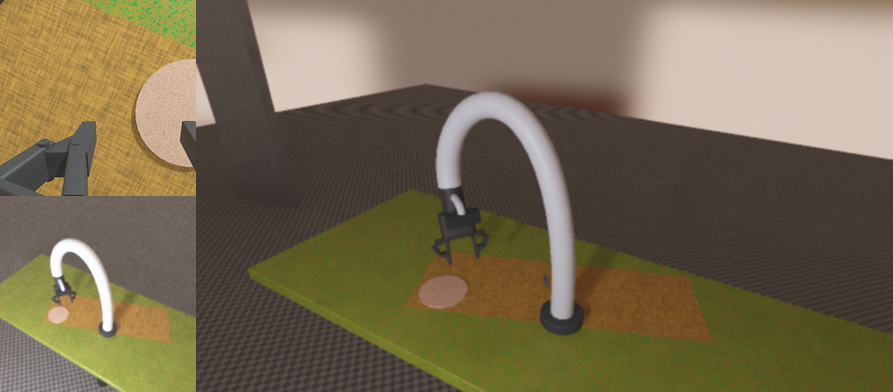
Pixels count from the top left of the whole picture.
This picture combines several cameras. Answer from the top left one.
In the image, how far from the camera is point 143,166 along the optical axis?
0.618ft

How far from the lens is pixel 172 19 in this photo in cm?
16.7

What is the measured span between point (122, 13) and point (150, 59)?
0.173 feet

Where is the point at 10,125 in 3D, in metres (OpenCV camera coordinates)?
(-0.095, 0.030, 0.218)

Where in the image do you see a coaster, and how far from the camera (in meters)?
(190, 101), 0.167 meters

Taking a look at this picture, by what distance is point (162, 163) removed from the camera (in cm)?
18.4

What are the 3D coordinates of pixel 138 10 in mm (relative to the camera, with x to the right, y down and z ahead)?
(40, -85, 173)

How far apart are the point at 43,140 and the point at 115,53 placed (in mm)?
121

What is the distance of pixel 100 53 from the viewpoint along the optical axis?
186 millimetres

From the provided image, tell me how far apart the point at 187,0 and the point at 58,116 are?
0.172 metres

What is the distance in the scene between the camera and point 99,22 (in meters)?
0.183

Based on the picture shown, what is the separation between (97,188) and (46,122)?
0.089 m

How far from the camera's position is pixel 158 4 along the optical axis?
0.552 ft

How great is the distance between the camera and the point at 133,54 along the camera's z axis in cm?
17.8

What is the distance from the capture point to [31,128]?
0.697 feet
